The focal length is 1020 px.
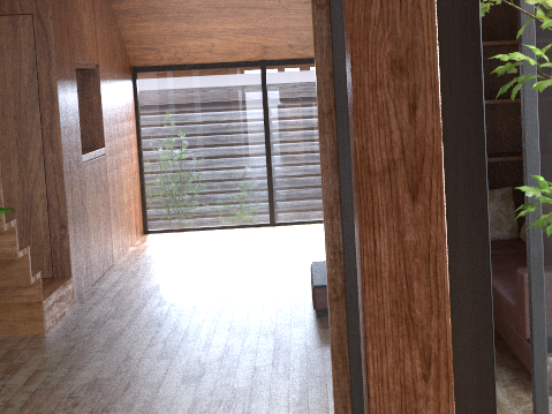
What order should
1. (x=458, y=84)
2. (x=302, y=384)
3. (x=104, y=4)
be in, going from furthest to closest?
(x=104, y=4)
(x=302, y=384)
(x=458, y=84)

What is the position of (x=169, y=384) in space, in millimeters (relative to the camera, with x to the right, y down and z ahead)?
(-478, 808, 4771)

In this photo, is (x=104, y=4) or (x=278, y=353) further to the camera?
(x=104, y=4)

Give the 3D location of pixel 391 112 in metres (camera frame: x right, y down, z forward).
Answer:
(0.13, -0.11, 1.14)

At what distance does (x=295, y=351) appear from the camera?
17.0ft

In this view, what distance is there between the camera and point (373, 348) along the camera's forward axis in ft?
3.86

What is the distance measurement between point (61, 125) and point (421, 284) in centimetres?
569

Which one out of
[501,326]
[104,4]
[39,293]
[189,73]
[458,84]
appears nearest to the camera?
[458,84]

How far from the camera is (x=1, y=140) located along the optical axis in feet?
21.7

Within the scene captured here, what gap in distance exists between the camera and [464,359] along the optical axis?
4.05 feet

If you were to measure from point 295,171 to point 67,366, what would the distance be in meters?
4.70

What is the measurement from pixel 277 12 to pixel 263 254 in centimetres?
216

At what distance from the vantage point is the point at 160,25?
893cm

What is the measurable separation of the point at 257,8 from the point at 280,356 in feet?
14.4

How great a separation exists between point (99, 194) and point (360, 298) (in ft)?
21.8

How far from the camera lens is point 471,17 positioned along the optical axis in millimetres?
1184

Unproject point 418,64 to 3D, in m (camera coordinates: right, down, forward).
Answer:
(0.16, -0.16, 1.14)

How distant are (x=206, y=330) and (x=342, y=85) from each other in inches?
113

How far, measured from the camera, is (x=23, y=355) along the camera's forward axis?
18.0 feet

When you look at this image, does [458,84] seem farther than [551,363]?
No

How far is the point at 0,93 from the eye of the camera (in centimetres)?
657

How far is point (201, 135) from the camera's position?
9.61 m

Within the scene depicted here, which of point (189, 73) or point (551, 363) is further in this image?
point (189, 73)
